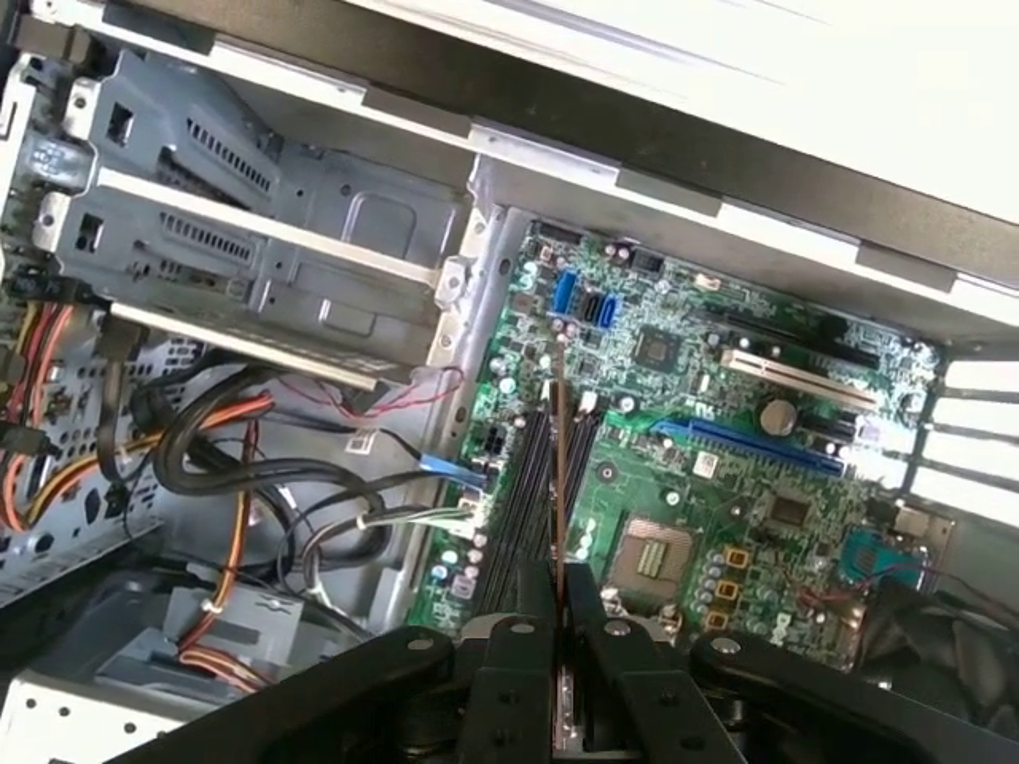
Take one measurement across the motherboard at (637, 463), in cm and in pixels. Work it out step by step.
True size ≈ 24.7 cm
Edges: (469, 417), (916, 540)
Size in pixels = sqrt((916 - 469)^2 + (540 - 417)^2) = 464 px
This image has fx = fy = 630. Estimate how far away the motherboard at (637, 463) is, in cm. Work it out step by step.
Distance = focal length * true size / size in pixels = 630 * 24.7 / 464 = 33.5 cm
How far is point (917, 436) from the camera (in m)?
0.352
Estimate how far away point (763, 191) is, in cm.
18.1
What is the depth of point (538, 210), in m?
0.330
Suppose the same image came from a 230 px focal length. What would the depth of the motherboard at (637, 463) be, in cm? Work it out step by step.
Distance = focal length * true size / size in pixels = 230 * 24.7 / 464 = 12.2 cm
